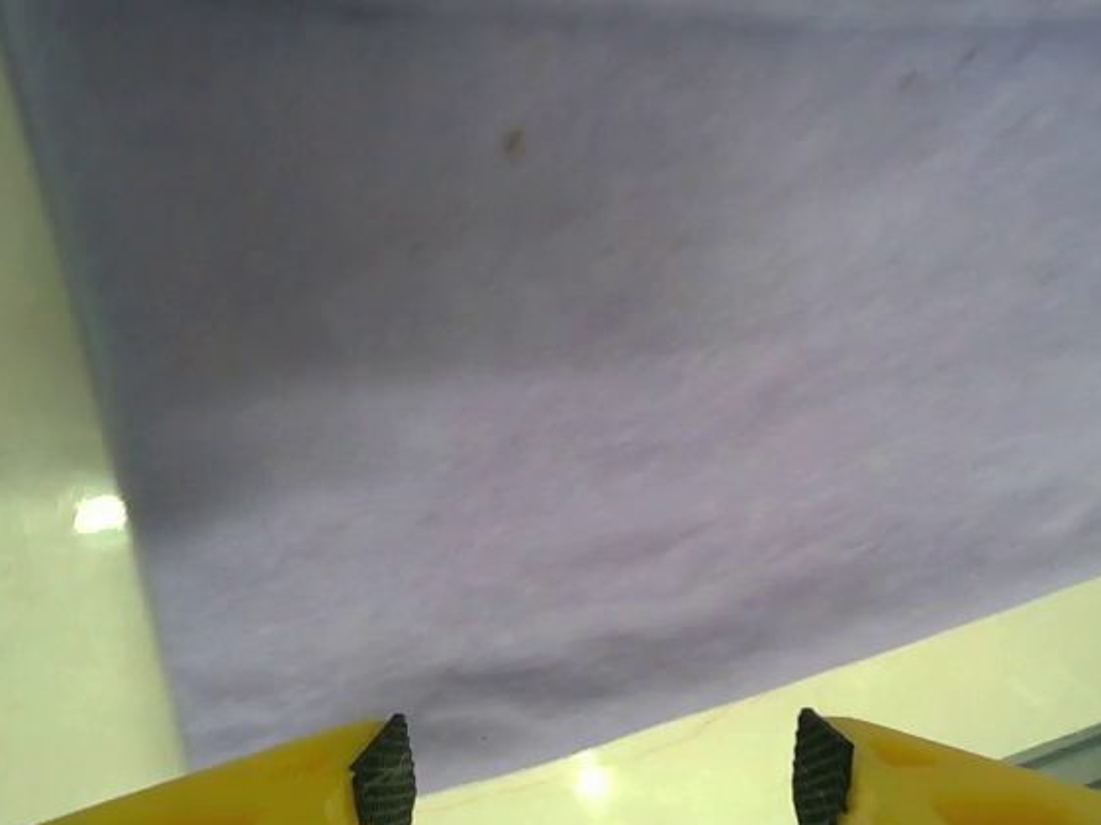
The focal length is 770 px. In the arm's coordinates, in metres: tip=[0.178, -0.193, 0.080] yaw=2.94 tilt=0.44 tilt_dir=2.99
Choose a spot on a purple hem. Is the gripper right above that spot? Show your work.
Purple hem: pixel (608, 392)
Where the gripper would land: (456, 528)
Offset right in the picture ≈ 0.032 m
Offset up in the picture ≈ 0.022 m
Picture right, in the arm's axes = (cos(yaw), sin(yaw)) = (cos(2.94), sin(2.94)) = (-0.980, 0.200)
Picture up, in the arm's axes = (-sin(yaw), cos(yaw)) = (-0.200, -0.980)
Move = offset right × picture right + offset up × picture up = 0.032 × (-0.980, 0.200) + 0.022 × (-0.200, -0.980) = (-0.036, -0.015) m
Goal = tip + move = (0.178, -0.193) + (-0.036, -0.015) = (0.142, -0.208) m
Length of the move = √((-0.036)² + (-0.015)²) = 0.039 m
Lined up (within 0.02 m)? 0.039 ≥ 0.02, so no
